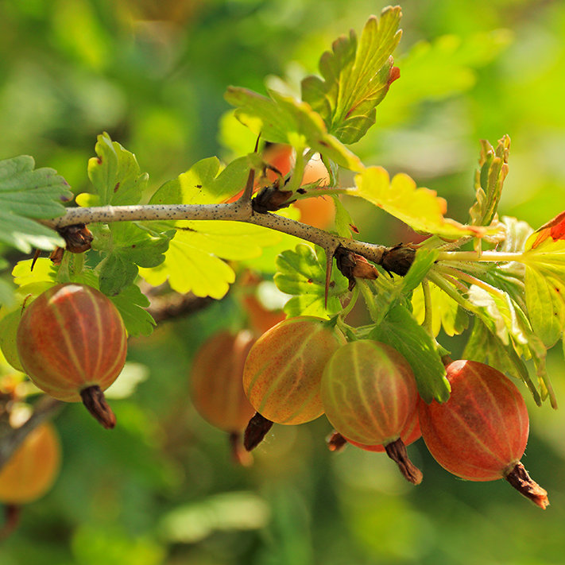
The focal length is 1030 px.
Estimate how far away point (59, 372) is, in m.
0.15
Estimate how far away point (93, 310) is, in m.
0.15
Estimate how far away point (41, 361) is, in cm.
14.8
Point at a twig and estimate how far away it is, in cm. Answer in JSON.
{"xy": [221, 213], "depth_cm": 15.3}
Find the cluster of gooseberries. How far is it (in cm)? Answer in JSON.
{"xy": [362, 401], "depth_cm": 14.8}
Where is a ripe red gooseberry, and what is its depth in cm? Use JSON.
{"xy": [481, 429], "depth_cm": 15.4}
